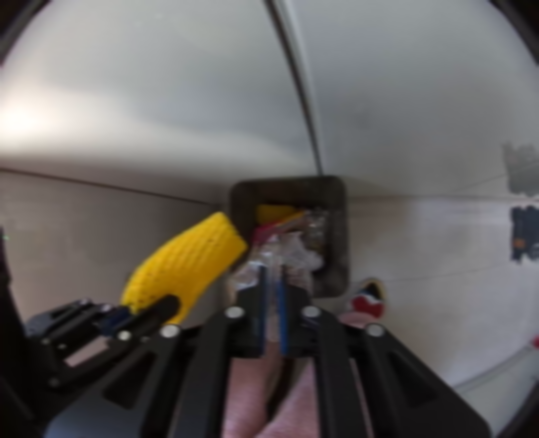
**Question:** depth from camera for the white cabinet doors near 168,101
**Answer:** 4.3 inches.

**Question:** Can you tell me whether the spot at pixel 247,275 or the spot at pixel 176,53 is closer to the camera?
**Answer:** The spot at pixel 176,53.

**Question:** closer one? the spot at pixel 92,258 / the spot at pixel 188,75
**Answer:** The spot at pixel 188,75.

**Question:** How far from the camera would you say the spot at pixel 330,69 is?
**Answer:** 3.3 inches.

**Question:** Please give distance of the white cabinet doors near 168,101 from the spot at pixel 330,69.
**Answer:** 4.0 inches.

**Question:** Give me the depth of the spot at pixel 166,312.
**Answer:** 4.5 inches.

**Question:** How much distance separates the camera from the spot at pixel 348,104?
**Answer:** 4.7 inches.

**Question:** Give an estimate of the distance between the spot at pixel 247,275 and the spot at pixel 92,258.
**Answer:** 13.3 inches.

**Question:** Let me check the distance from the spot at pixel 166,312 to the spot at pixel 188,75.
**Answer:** 5.7 inches.

